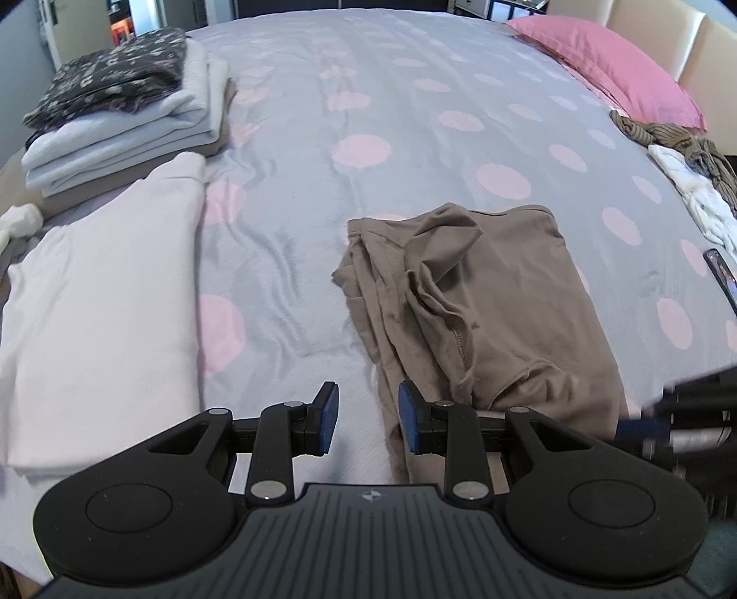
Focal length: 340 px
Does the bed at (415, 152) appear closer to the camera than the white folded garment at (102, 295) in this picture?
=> no
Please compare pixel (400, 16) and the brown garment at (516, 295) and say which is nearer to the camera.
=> The brown garment at (516, 295) is the nearer one.
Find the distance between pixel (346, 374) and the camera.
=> I'd estimate 24.2 cm.
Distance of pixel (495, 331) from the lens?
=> Estimated at 23.9 cm.
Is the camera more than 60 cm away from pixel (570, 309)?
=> no
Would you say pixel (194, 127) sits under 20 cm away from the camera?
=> no
